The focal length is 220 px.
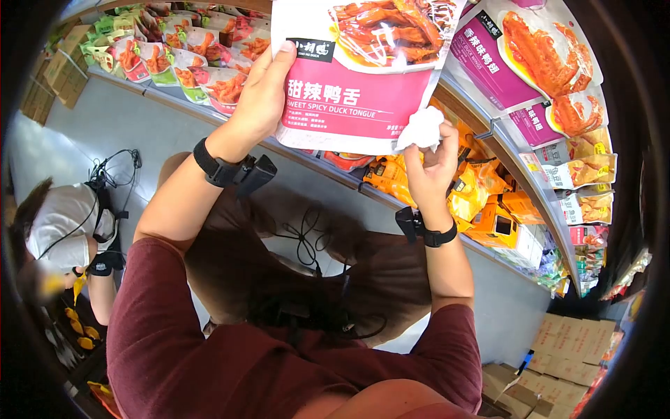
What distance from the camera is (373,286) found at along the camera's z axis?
41.8 cm

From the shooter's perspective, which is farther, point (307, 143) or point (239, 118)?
point (307, 143)

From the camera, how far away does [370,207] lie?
35.34 inches

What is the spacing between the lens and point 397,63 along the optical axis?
181 millimetres

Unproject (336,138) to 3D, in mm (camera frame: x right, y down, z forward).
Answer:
(7, -72, 243)

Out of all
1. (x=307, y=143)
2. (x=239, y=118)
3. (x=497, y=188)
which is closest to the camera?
(x=239, y=118)

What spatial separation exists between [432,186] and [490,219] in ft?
2.396

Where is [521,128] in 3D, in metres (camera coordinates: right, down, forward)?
(0.323, -0.121, 0.237)

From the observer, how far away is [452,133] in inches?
9.10

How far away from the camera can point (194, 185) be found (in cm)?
21.6

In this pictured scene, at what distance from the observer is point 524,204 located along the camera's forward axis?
62.5cm

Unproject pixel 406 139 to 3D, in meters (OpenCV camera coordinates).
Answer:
(0.093, -0.075, 0.246)

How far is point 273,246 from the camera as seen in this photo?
84.3cm

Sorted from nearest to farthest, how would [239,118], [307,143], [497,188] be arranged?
[239,118], [307,143], [497,188]

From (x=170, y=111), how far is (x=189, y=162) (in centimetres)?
72.9

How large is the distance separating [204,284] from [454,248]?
17.61 inches

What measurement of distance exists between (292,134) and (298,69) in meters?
0.077

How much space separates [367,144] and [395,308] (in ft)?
1.080

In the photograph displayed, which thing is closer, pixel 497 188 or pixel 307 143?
pixel 307 143

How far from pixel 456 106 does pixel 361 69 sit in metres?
0.176

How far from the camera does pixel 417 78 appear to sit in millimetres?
203

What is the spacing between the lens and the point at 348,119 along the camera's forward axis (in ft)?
0.742
